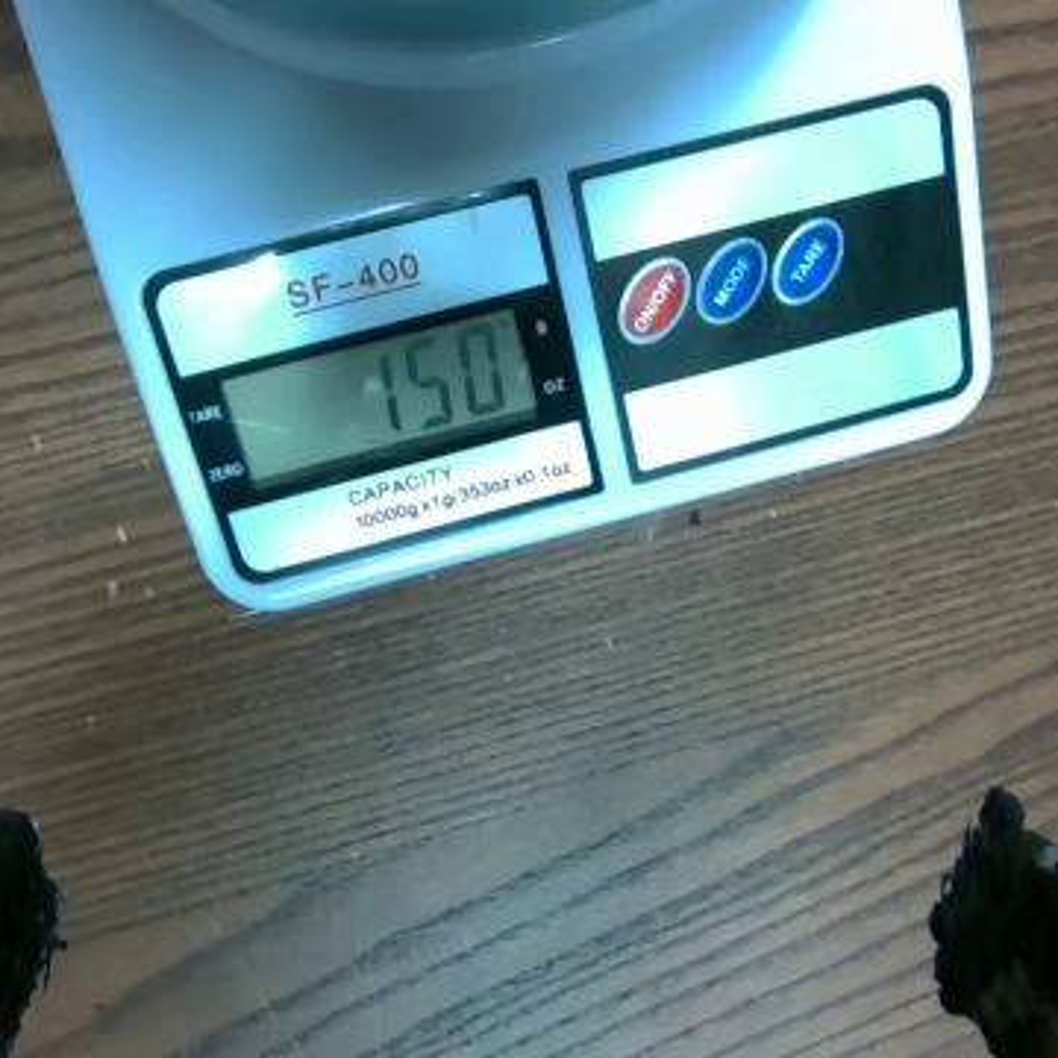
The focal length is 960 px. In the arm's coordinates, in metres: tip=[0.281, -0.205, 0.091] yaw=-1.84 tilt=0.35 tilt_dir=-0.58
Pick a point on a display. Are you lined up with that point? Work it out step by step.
Display: at (427, 386)
Where the gripper would land: (460, 636)
Error right in the image ≈ -0.007 m
Error up in the image ≈ 0.049 m
Image right, in the arm's axes = (cos(yaw), sin(yaw)) = (cos(-1.84), sin(-1.84)) = (-0.266, -0.964)
Image up, in the arm's axes = (-sin(yaw), cos(yaw)) = (0.964, -0.266)
Move = error right × image right + error up × image up = -0.007 × (-0.266, -0.964) + 0.049 × (0.964, -0.266) = (0.049, -0.006) m
New position = tip + move = (0.281, -0.205) + (0.049, -0.006) = (0.330, -0.211) m
Length of the move = √(0.049² + (-0.006)²) = 0.049 m
Lined up (within 0.02 m)? 0.049 ≥ 0.02, so no
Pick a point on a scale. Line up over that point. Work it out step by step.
Scale: at (536, 251)
Where the gripper would land: (460, 636)
Error right in the image ≈ 0.011 m
Error up in the image ≈ 0.072 m
Image right, in the arm's axes = (cos(yaw), sin(yaw)) = (cos(-1.84), sin(-1.84)) = (-0.266, -0.964)
Image up, in the arm's axes = (-sin(yaw), cos(yaw)) = (0.964, -0.266)
Move = error right × image right + error up × image up = 0.011 × (-0.266, -0.964) + 0.072 × (0.964, -0.266) = (0.066, -0.030) m
New position = tip + move = (0.281, -0.205) + (0.066, -0.030) = (0.347, -0.235) m
Length of the move = √(0.066² + (-0.030)²) = 0.072 m
Lined up before moving (within 0.02 m)? 0.072 ≥ 0.02, so no
